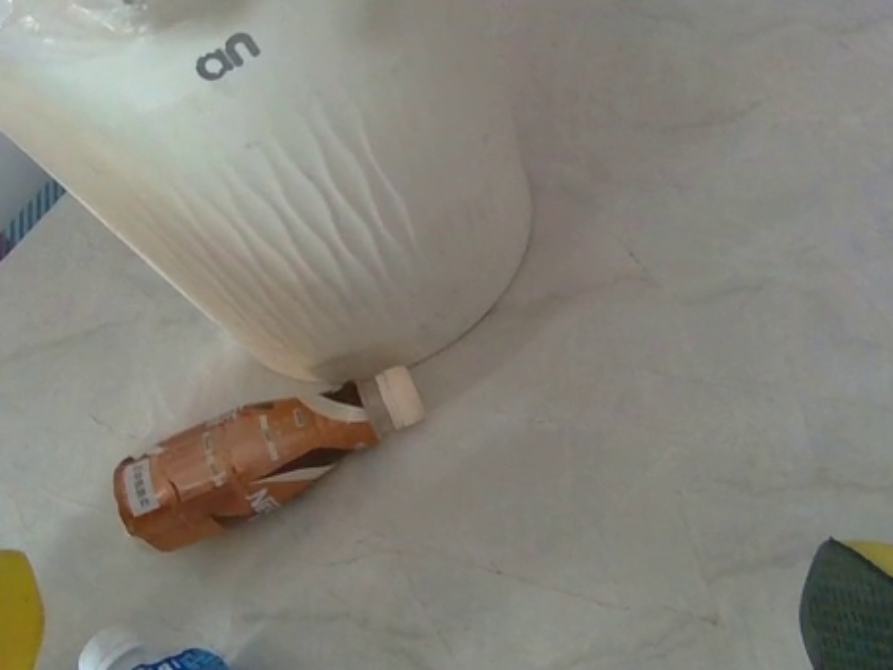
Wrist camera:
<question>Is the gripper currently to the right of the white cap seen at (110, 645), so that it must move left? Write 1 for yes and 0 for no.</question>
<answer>1</answer>
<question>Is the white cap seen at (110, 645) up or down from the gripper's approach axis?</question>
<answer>Down.</answer>
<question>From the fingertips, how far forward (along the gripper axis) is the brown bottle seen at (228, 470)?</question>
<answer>24.2 centimeters.</answer>
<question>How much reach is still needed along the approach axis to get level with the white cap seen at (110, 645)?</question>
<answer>18.5 centimeters.</answer>
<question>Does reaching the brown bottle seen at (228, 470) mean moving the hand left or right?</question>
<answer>Left.</answer>
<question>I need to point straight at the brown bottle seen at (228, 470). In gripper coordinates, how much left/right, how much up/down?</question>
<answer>Left 9.4 centimeters; down 17.8 centimeters.</answer>
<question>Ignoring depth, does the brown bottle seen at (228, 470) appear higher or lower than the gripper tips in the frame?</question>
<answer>Higher.</answer>
